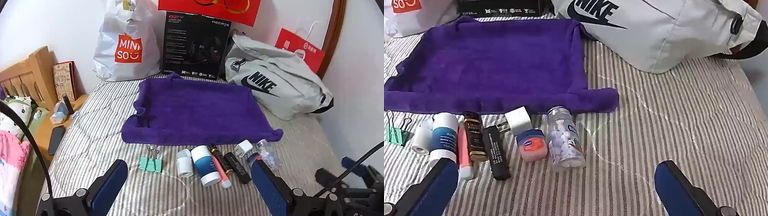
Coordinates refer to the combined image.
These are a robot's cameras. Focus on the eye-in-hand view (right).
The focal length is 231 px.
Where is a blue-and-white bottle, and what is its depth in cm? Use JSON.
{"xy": [444, 140], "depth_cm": 26.5}
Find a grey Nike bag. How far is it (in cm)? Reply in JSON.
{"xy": [649, 12], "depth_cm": 31.6}
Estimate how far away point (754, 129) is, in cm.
29.0
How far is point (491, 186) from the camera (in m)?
0.255
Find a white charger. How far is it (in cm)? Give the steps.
Pixel: (518, 120)
Endpoints: (514, 110), (523, 131)
Apparent size = sqrt((523 - 514)^2 + (131 - 110)^2) = 23 px
Actual size: about 3.0 cm
Depth = focal length * actual size / apparent size = 231 * 3.0 / 23 = 30.1 cm
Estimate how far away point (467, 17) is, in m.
0.465
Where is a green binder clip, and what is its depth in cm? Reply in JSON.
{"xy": [395, 134], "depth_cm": 29.0}
